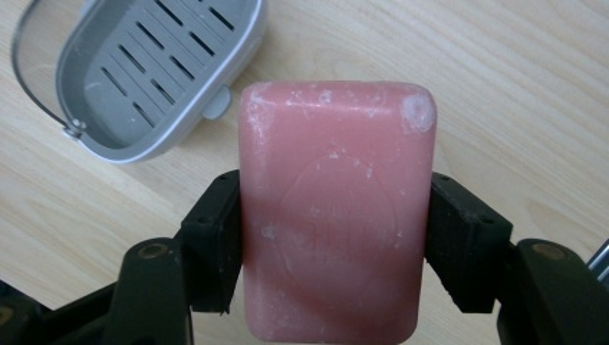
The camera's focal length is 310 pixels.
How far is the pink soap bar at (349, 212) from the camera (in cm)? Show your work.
True span ≈ 4.8 cm
Edge pixels: (243, 212), (425, 212)
Span in the image = 425 − 243 = 182 px
Distance from the camera = focal length × true span ÷ span in the image = 310 × 4.8 ÷ 182 = 8.2 cm
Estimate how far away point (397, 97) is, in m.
0.07
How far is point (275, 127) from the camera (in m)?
0.08
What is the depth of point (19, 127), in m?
0.21
